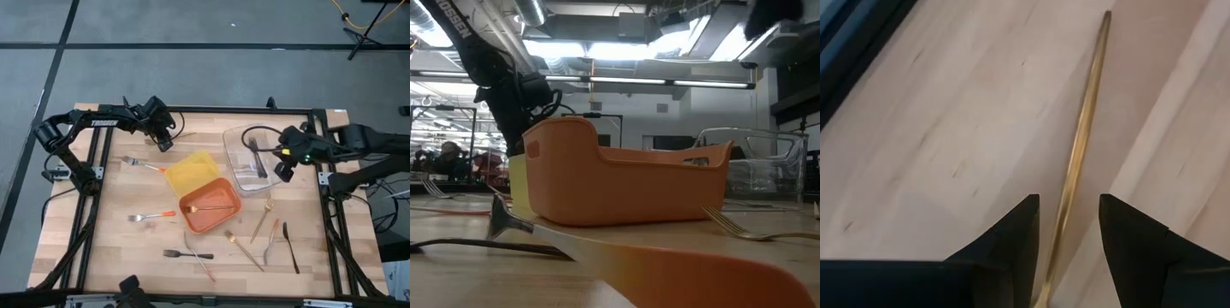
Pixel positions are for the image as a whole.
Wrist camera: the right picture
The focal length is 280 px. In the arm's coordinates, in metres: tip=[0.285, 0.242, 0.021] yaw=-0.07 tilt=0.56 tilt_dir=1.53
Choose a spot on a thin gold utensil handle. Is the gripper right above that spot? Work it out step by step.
Thin gold utensil handle: at (1085, 111)
Going straight down, the gripper lands at: (1064, 207)
Offset right in the image ≈ 0.012 m
Offset up in the image ≈ 0.050 m
Image right, in the arm's axes = (cos(yaw), sin(yaw)) = (cos(-0.07), sin(-0.07)) = (0.998, -0.070)
Image up, in the arm's axes = (-sin(yaw), cos(yaw)) = (0.070, 0.998)
Move = offset right * image right + offset up * image up = 0.012 * (0.998, -0.070) + 0.050 * (0.070, 0.998) = (0.015, 0.049) m
New position = tip + move = (0.285, 0.242) + (0.015, 0.049) = (0.300, 0.291) m
Length of the move = sqrt(0.015^2 + 0.049^2) = 0.051 m
Lined up (within 0.02 m)? 0.051 >= 0.02, so no
